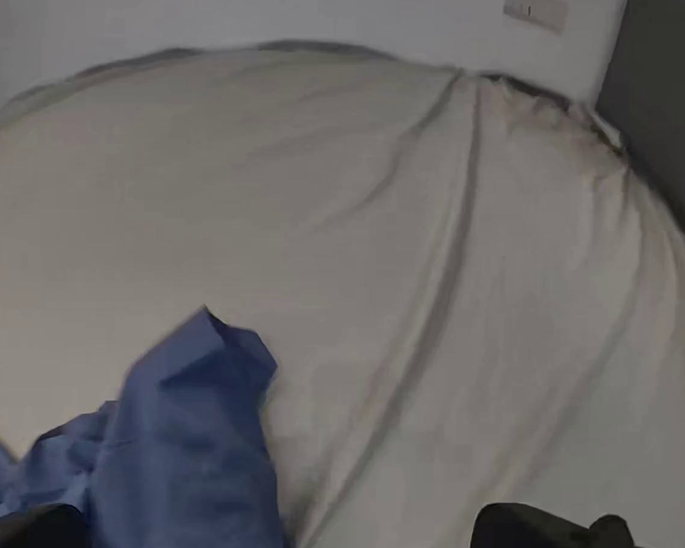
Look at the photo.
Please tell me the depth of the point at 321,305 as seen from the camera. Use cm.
25.6 cm
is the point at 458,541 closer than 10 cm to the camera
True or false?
False
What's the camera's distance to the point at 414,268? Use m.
0.292 m
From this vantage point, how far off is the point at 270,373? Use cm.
20.8 cm
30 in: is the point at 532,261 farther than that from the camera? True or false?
False
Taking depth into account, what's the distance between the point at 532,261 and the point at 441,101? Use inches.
15.6 in
